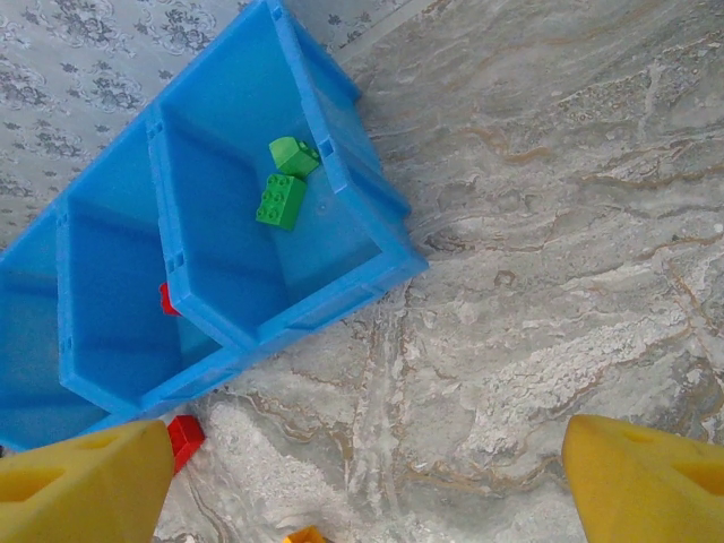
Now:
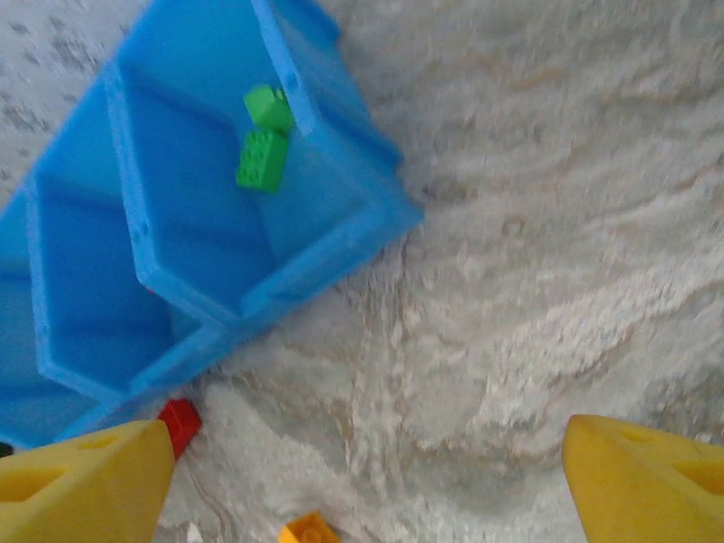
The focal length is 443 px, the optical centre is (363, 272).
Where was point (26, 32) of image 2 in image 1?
[73, 70]
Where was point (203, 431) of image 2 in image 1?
[206, 447]
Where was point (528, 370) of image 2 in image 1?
[512, 404]
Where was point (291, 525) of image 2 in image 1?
[290, 537]
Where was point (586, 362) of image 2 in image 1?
[562, 400]
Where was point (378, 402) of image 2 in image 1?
[377, 426]
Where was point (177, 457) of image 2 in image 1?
[177, 469]
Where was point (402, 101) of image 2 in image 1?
[412, 160]
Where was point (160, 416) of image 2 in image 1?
[166, 431]
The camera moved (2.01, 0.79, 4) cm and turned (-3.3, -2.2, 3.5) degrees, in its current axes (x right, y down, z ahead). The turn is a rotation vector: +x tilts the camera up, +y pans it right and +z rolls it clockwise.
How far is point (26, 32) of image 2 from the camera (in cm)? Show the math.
Match in image 1: (73, 70)
Lens distortion: small
Without the rotation = (73, 70) rotated by (3.3, 2.2, -3.5) degrees = (77, 62)
Parallax in x = 77 - 26 = 51 px
Pixels from centre = 77 - 363 = -286 px
Depth = (focal length × move right - pixels from centre × move ahead) / parallax = (443 × 2.01 - (-286) × 4) / 51 = (890.43 - (-1144)) / 51 = 2034.43 / 51 = 39.9 cm
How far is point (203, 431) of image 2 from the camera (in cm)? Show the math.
Match in image 1: (206, 447)
Lens distortion: small
Without the rotation = (206, 447) rotated by (3.3, 2.2, -3.5) degrees = (238, 425)
Parallax in x = 238 - 203 = 35 px
Pixels from centre = 238 - 363 = -125 px
Depth = (focal length × move right - pixels from centre × move ahead) / parallax = (443 × 2.01 - (-125) × 4) / 35 = (890.43 - (-500)) / 35 = 1390.43 / 35 = 39.7 cm
